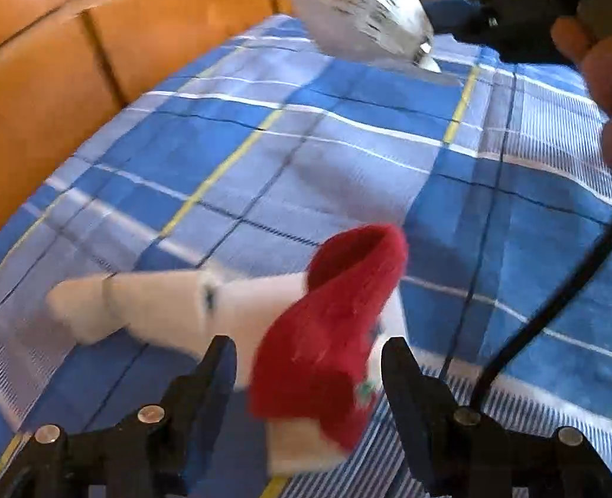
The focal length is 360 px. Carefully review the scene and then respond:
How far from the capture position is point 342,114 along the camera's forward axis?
12.34 inches

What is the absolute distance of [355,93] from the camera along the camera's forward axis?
33.7 centimetres

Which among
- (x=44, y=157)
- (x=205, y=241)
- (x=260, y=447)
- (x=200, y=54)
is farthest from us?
(x=200, y=54)

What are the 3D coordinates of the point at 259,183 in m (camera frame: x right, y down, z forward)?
(-0.035, -0.050, 0.270)

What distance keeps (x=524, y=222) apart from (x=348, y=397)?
0.17 meters

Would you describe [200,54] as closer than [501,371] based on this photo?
No

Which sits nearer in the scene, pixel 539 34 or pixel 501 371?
pixel 539 34

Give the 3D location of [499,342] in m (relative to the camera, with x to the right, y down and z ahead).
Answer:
(0.100, 0.048, 0.165)

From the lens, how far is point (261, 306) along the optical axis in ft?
0.60

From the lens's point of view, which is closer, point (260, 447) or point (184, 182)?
point (260, 447)

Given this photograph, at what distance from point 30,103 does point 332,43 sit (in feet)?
1.24

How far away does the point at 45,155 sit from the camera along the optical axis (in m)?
0.35

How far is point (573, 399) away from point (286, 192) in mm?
227

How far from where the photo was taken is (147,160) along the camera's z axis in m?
0.31

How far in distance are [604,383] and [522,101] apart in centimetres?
28.2

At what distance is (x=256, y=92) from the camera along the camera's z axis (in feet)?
1.18

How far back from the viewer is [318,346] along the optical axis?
0.13 meters

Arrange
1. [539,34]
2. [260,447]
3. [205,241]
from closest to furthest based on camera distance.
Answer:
[539,34], [260,447], [205,241]

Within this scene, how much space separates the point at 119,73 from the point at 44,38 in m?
0.13

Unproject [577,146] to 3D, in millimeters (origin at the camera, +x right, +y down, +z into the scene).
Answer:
(244, -92, 251)

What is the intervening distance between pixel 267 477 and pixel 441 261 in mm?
150

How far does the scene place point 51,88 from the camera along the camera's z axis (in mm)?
319

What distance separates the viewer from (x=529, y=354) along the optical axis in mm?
157
